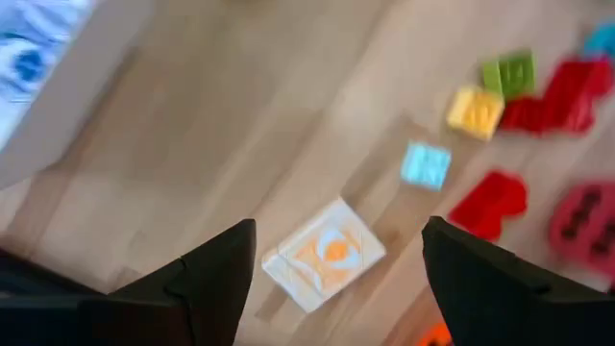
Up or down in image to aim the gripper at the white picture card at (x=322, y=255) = down
